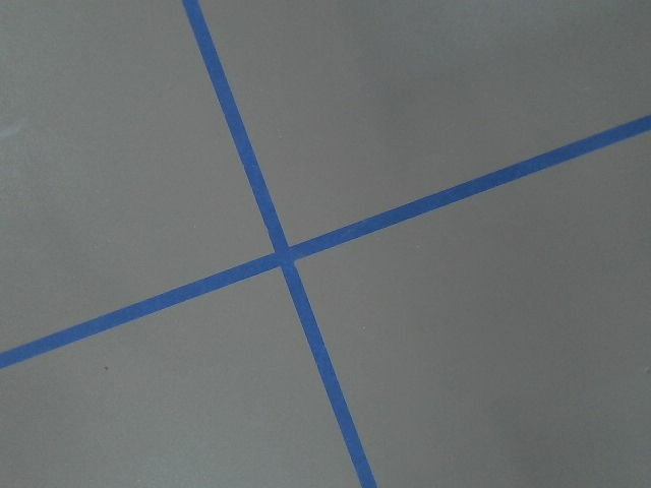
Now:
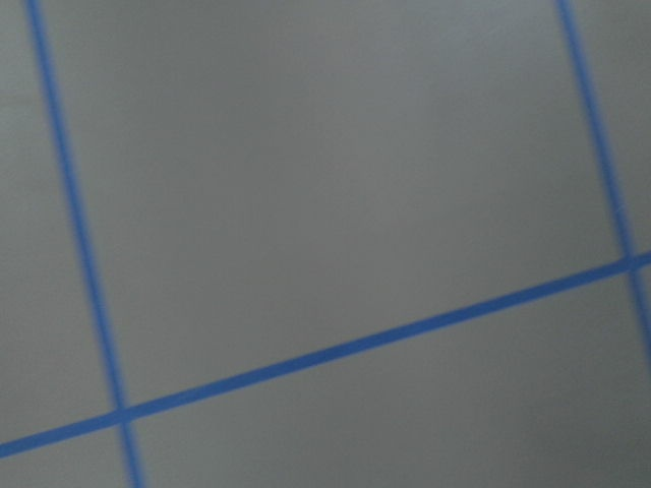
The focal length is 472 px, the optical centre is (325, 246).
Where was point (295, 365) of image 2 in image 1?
[468, 189]
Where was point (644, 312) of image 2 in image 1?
out of view
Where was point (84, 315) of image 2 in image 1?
[232, 149]
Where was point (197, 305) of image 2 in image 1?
[355, 129]
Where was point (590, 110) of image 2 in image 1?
out of view
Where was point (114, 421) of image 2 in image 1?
[276, 263]
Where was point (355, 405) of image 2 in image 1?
[538, 228]
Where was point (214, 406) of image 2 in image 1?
[382, 239]
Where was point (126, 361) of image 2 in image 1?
[282, 197]
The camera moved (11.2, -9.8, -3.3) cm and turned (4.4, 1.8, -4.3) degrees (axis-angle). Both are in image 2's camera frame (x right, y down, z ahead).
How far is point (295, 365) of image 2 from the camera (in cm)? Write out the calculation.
Same point in image 1: (468, 189)
Lens distortion: small
With the camera's turn undone = (468, 189) rotated by (-4.4, -1.8, 4.3) degrees = (454, 236)
Parallax in x = 454 - 295 = 159 px
Pixels from centre = 454 - 325 = 129 px
Depth = (focal length × move right - pixels from centre × move ahead) / parallax = (472 × 11.2 - 129 × (-3.3)) / 159 = (5286.4 - (-425.7)) / 159 = 5712.1 / 159 = 35.9 cm
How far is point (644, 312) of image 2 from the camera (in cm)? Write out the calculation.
Same point in image 1: out of view, so can't triangulate
Depth ≈ 37.3 cm
